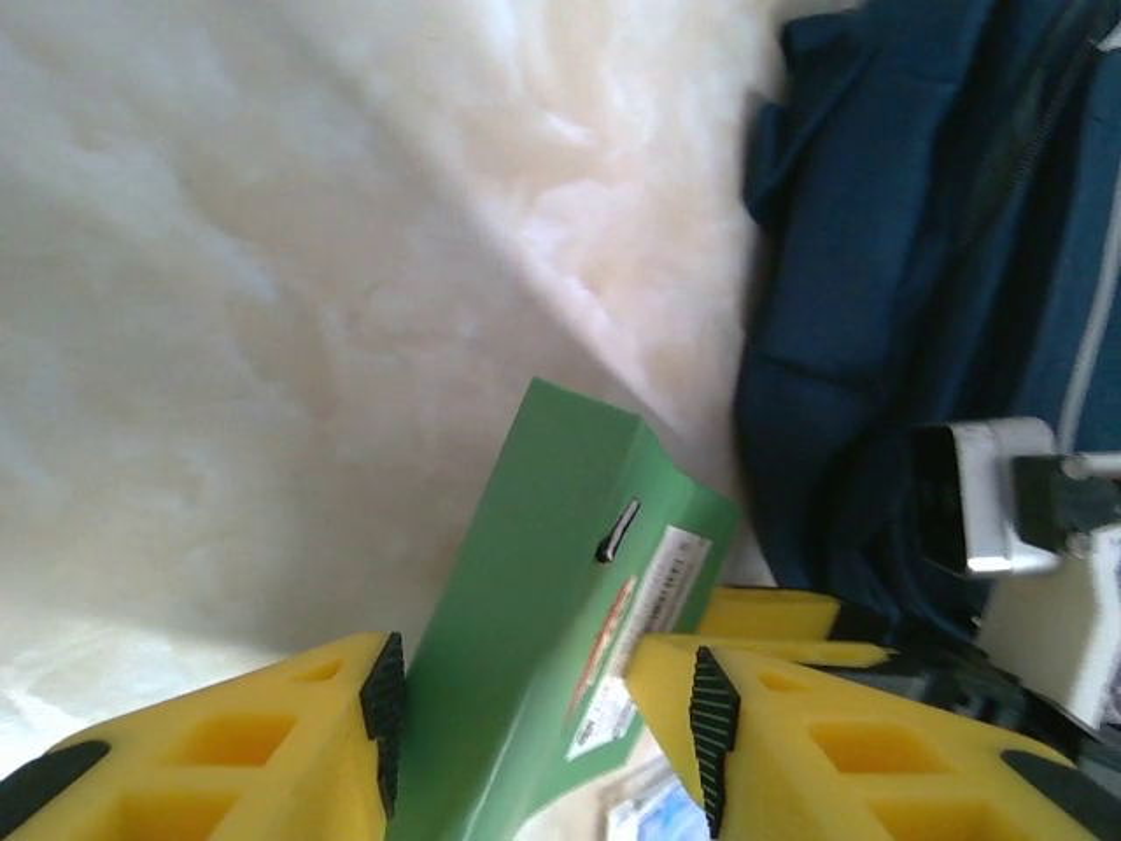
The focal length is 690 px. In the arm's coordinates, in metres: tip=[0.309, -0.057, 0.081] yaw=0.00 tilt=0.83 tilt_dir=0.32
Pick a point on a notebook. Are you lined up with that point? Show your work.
Notebook: pixel (526, 579)
Spot straight below the gripper: (312, 542)
Gap right in the picture ≈ -0.003 m
Gap up in the picture ≈ 0.014 m (as if seen from straight overhead; perspective puts the point's pixel below the landing spot)
Picture right, in the arm's axes = (cos(yaw), sin(yaw)) = (cos(0.00), sin(0.00)) = (1.000, 0.000)
Picture up, in the arm's axes = (-sin(yaw), cos(yaw)) = (0.000, 1.000)
Move = gap right × picture right + gap up × picture up = -0.003 × (1.000, 0.000) + 0.014 × (0.000, 1.000) = (-0.003, 0.014) m
Target = tip + move = (0.309, -0.057) + (-0.003, 0.014) = (0.306, -0.043) m
Distance to move = √((-0.003)² + 0.014²) = 0.014 m
Lined up (within 0.02 m)? 0.014 < 0.02, so yes
